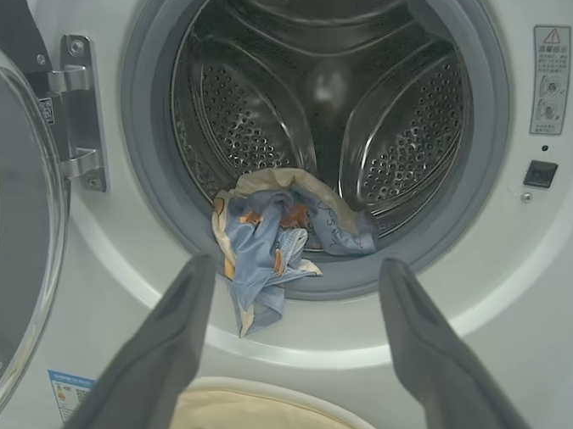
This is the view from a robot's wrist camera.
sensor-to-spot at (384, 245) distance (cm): 43
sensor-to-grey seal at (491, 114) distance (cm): 32
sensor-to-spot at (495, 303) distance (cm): 39
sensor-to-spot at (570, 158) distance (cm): 33
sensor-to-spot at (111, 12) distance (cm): 35
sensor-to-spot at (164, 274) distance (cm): 46
